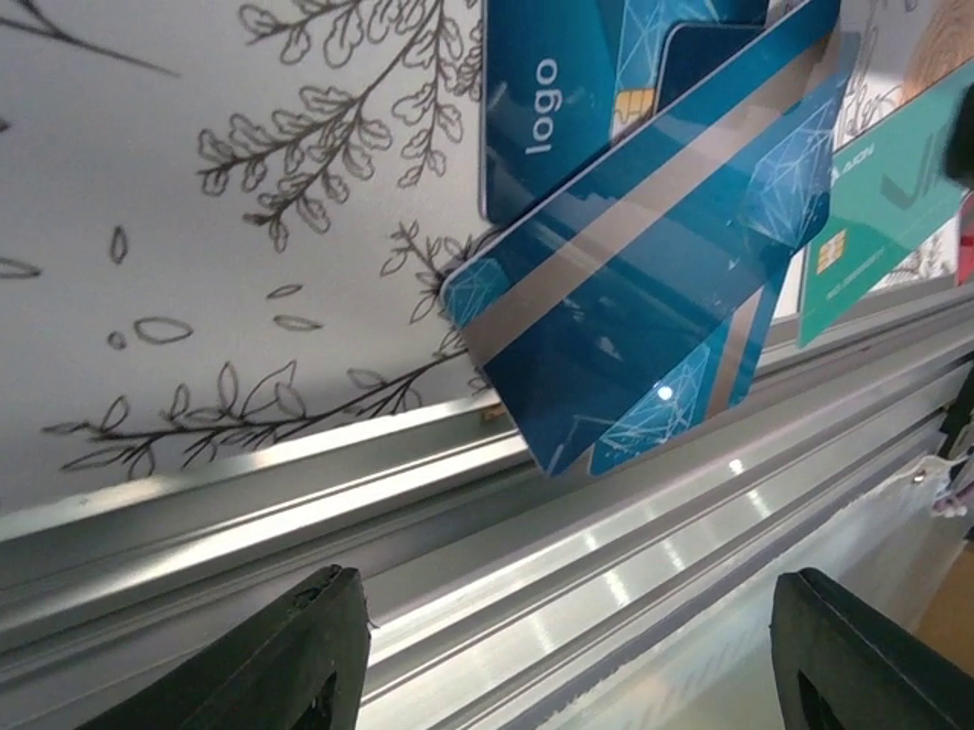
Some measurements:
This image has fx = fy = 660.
Prompt: If the camera were focused on the teal card at (895, 198), would switching to the blue VIP card at (572, 49) mean focusing nearer?
Response: yes

Prompt: Trimming the picture from its right side, which would disappear sooner: the teal card at (895, 198) or the blue VIP card at (572, 49)?
Response: the teal card

Prompt: To make the blue VIP card at (572, 49) bump the teal card at (895, 198) by a sideways shove, should the shove go leftward or rightward, as the camera sees it?
Response: rightward

Prompt: If the arm drove the camera straight at either of the teal card at (895, 198) or the blue VIP card at (572, 49) at the same speed, which would leave more time to stop before impact?
Response: the teal card

